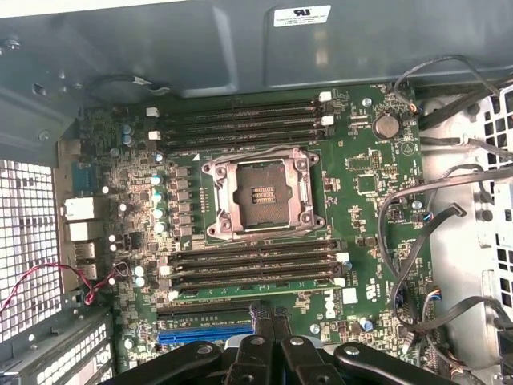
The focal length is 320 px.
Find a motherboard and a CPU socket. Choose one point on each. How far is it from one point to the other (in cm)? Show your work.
Motherboard: at (234, 204), depth ≈ 27.3 cm
CPU socket: at (262, 188), depth ≈ 27.9 cm
Difference in the image plane ≈ 2.8 cm
Depth difference = 27.9 - 27.3 = 0.6 cm
Distance = sqrt(difference in the image plane^2 + depth difference^2) = sqrt(2.8^2 + 0.6^2) = 2.9 cm
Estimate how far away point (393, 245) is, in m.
0.28
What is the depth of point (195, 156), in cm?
28.3
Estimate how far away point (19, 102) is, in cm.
18.5
